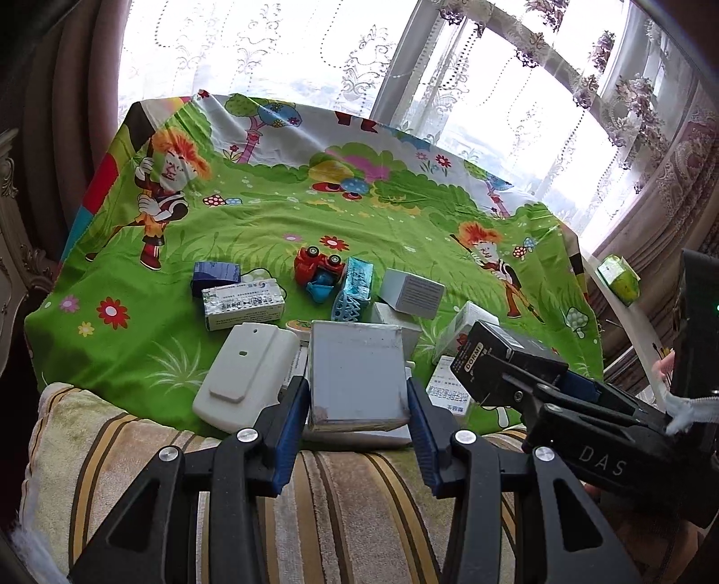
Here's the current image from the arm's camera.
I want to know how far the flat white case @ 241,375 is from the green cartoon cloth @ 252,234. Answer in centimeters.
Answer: approx. 21.9 centimetres
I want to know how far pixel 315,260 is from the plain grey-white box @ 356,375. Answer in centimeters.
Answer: approx. 20.2 centimetres
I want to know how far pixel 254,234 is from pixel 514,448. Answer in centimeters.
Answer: approx. 37.0 centimetres
